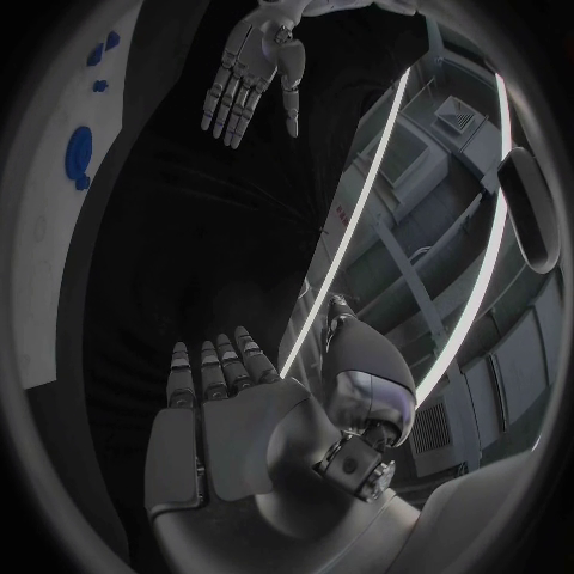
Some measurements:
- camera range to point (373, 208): 2.09 metres
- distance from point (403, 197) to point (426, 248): 0.65 metres
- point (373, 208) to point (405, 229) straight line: 0.54 metres
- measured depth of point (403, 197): 1.78 metres
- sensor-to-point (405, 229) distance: 1.88 metres
